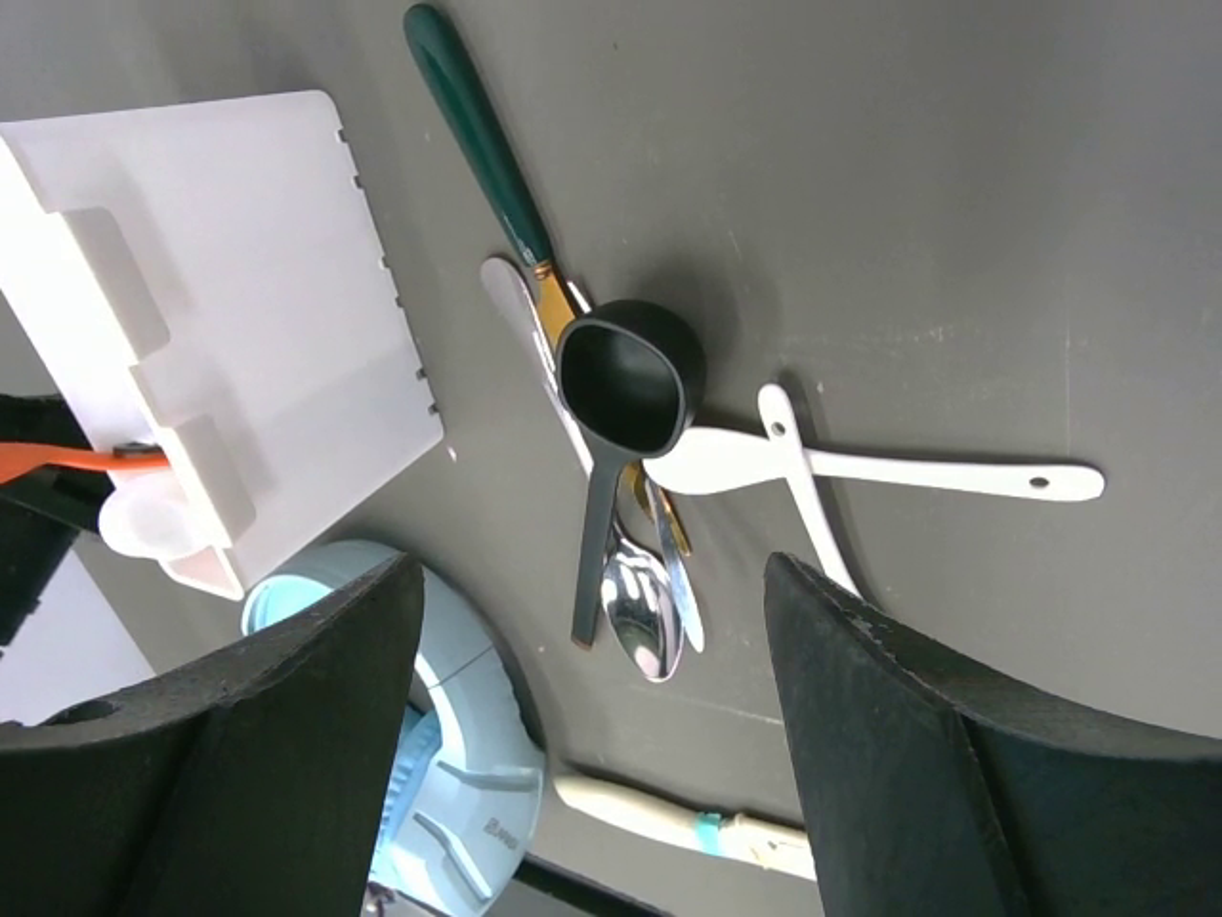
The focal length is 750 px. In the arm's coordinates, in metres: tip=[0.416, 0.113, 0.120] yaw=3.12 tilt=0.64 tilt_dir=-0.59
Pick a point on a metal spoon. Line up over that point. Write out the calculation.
Metal spoon: at (634, 597)
Where the gripper would land: (769, 392)
Offset right in the image: about -0.042 m
Offset up in the image: about -0.097 m
Image right, in the arm's axes = (cos(yaw), sin(yaw)) = (cos(3.12), sin(3.12)) = (-1.000, 0.022)
Image up, in the arm's axes = (-sin(yaw), cos(yaw)) = (-0.022, -1.000)
Move = offset right * image right + offset up * image up = -0.042 * (-1.000, 0.022) + (-0.097) * (-0.022, -1.000) = (0.044, 0.096) m
New position = tip + move = (0.416, 0.113) + (0.044, 0.096) = (0.460, 0.209) m
Length of the move = sqrt(0.044^2 + 0.096^2) = 0.106 m
Lined up before moving (within 0.02 m)? 0.106 >= 0.02, so no
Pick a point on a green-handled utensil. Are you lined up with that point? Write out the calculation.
Green-handled utensil: at (434, 42)
Where the gripper would land: (769, 392)
Offset right in the image: about -0.112 m
Offset up in the image: about 0.088 m
Image right, in the arm's axes = (cos(yaw), sin(yaw)) = (cos(3.12), sin(3.12)) = (-1.000, 0.022)
Image up, in the arm's axes = (-sin(yaw), cos(yaw)) = (-0.022, -1.000)
Move = offset right * image right + offset up * image up = -0.112 * (-1.000, 0.022) + 0.088 * (-0.022, -1.000) = (0.110, -0.090) m
New position = tip + move = (0.416, 0.113) + (0.110, -0.090) = (0.526, 0.023) m
Length of the move = sqrt(0.110^2 + (-0.090)^2) = 0.142 m
Lined up (within 0.02 m)? 0.142 >= 0.02, so no
